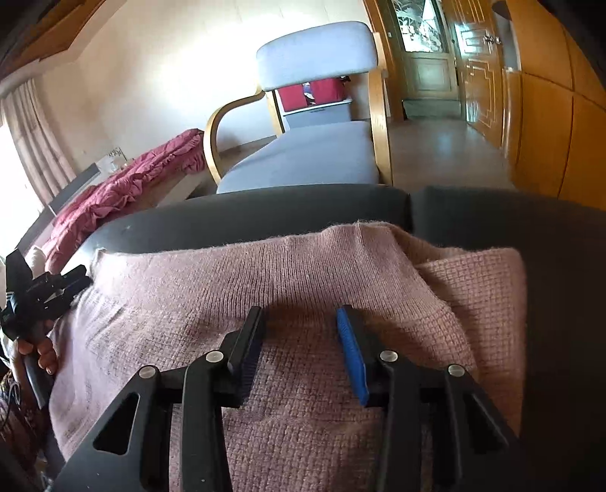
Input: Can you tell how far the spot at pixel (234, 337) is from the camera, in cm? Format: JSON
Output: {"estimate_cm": 9.0}
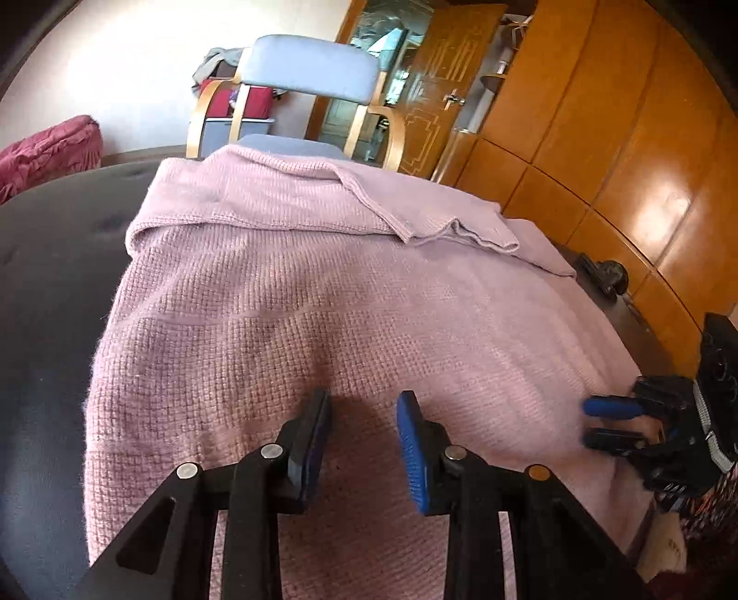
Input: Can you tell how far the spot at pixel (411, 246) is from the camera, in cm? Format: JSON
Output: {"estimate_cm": 23.1}
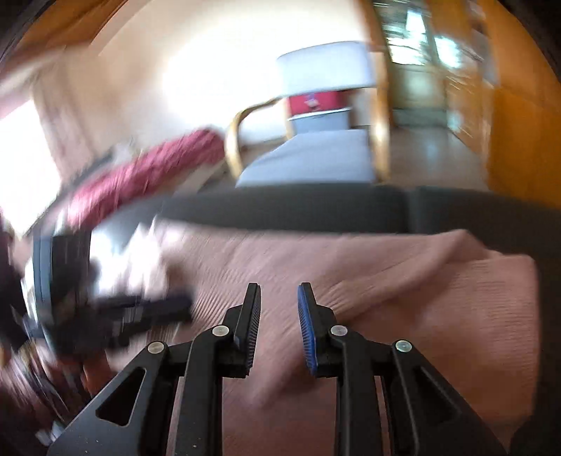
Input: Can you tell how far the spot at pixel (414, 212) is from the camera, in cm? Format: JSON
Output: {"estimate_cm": 24.7}
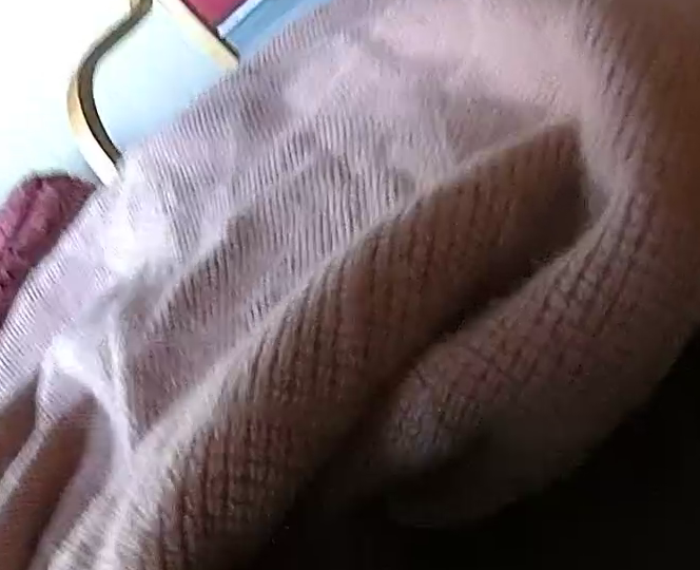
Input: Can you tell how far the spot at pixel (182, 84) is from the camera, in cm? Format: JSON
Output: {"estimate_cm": 257.3}
